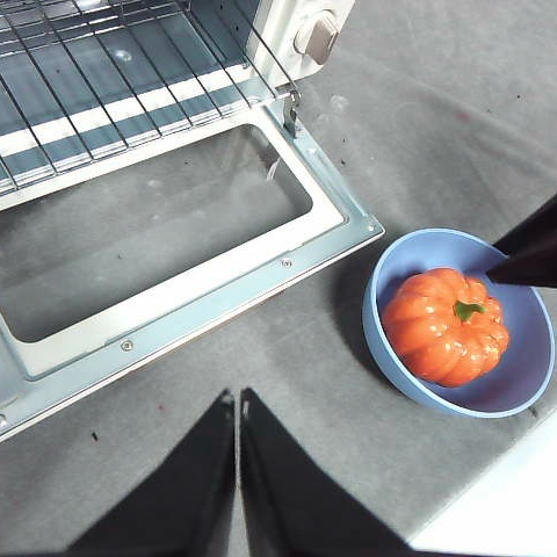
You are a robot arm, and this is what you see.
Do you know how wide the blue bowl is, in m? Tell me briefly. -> Maybe 0.135 metres.
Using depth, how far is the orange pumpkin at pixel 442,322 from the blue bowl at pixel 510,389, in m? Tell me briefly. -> Close to 0.069 metres.
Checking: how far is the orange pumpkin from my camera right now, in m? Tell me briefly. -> 0.348 metres, roughly.
